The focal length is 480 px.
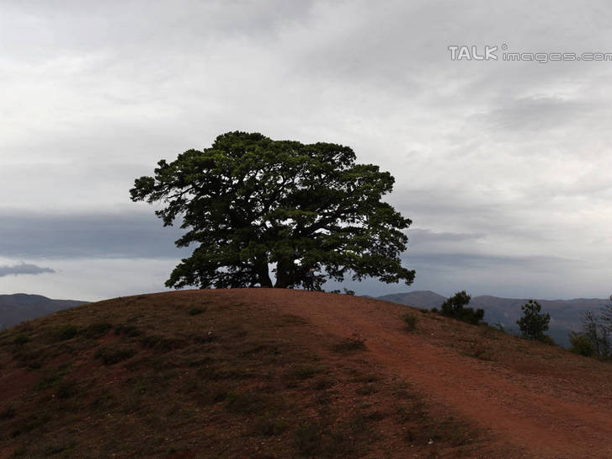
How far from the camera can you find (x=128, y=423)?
44.0 feet

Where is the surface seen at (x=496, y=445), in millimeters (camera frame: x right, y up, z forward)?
(3566, -4039, 8920)

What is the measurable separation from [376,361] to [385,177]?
19.3 m

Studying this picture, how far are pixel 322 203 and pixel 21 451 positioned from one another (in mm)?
21479

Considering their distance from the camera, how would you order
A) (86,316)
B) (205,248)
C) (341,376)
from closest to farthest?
(341,376), (86,316), (205,248)

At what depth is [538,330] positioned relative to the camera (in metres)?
29.1

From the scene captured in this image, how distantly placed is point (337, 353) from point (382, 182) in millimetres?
18285

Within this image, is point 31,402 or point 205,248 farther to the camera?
point 205,248

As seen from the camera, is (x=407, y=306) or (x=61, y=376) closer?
(x=61, y=376)

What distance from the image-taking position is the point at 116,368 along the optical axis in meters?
17.1

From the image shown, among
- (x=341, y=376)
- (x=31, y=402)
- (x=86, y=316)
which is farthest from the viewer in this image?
(x=86, y=316)

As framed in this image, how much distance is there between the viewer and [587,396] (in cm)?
1261

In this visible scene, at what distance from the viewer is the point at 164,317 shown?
20.9m

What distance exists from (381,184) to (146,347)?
18783 mm

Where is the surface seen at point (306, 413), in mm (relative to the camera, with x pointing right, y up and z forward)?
(2, -4481, 11675)

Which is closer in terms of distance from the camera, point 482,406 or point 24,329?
point 482,406

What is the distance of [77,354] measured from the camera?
1891 cm

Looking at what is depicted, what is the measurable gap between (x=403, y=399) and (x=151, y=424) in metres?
6.72

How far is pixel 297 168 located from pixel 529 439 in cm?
2329

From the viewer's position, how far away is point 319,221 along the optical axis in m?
31.7

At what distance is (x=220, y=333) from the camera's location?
17953 millimetres

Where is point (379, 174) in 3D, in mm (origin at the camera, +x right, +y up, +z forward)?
(4890, 3650, 31927)

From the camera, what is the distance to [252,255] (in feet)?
92.8
